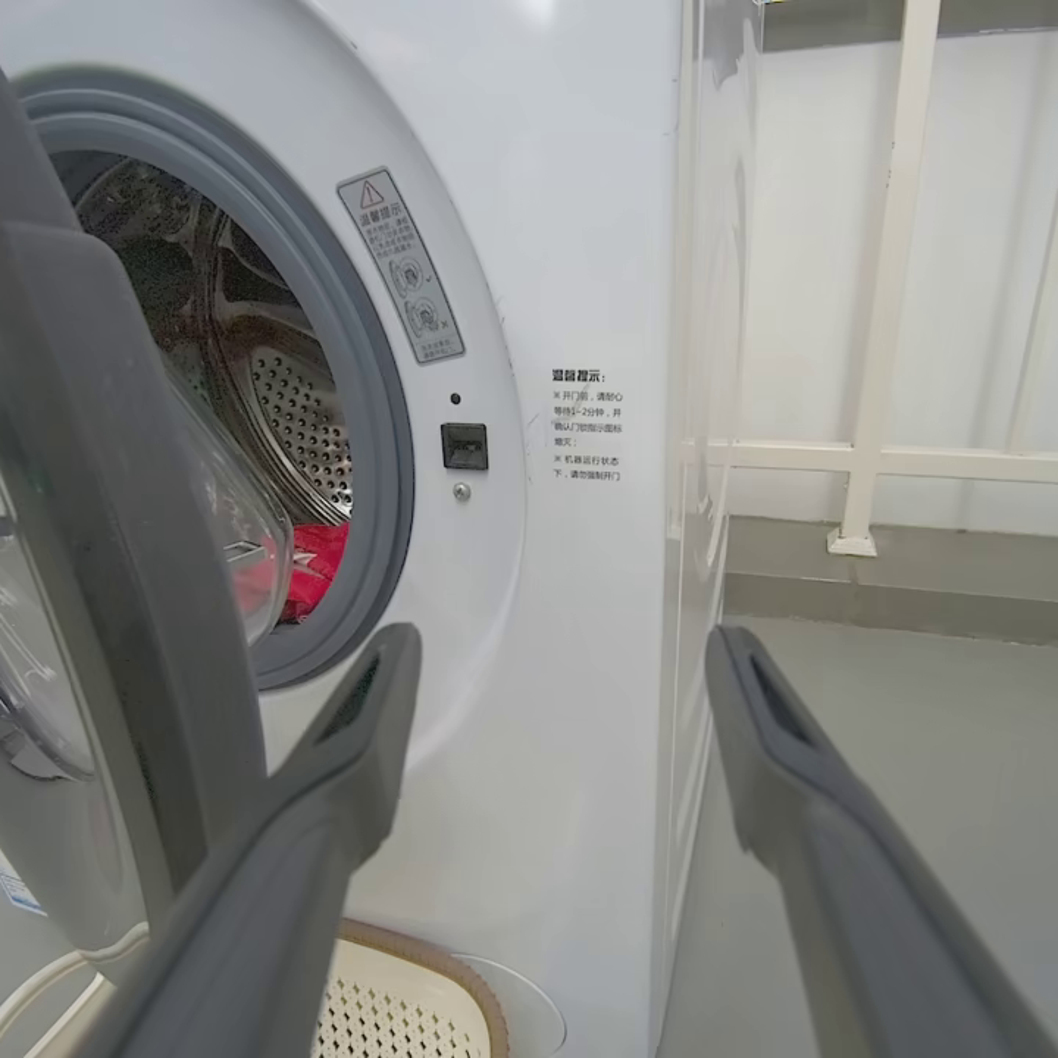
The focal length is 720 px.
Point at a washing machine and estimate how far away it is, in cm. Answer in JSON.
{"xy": [413, 193], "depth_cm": 29.7}
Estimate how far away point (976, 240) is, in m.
1.037
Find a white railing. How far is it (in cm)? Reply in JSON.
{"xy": [864, 457], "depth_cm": 112.8}
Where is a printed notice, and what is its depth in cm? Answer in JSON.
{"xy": [589, 401], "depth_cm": 29.2}
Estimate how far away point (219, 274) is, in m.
0.747
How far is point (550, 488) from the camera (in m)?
0.313
